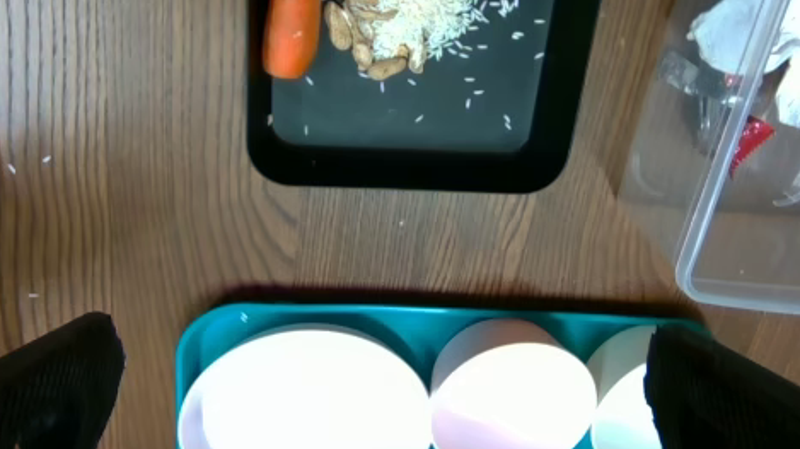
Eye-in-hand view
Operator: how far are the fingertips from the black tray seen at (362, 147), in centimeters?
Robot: It's 26.3 centimeters.
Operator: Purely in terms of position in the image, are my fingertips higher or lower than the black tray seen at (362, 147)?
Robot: The fingertips are lower in the image.
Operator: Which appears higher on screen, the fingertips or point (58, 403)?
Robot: In the picture, the fingertips appear higher than point (58, 403).
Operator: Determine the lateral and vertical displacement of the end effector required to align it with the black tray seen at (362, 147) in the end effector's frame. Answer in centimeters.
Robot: Move 1.6 centimeters left and 8.4 centimeters down.
